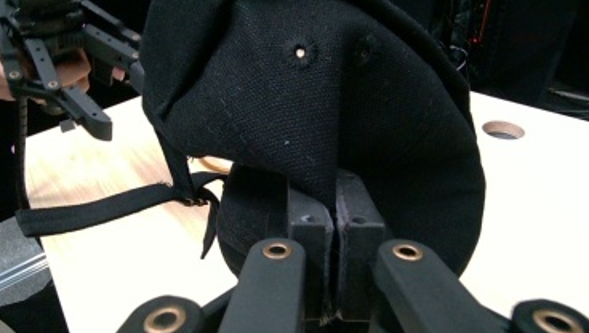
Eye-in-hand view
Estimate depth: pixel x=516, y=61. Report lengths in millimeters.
That's 1561 mm.
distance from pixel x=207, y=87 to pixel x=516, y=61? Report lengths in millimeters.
They're about 1836 mm apart.
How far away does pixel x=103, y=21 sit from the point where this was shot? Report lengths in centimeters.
Around 28.6 cm.
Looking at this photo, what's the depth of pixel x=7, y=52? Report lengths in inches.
Somewhere near 9.3 in.
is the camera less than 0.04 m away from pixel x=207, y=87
No
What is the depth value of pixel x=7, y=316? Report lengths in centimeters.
Somewhere near 37.7 cm.
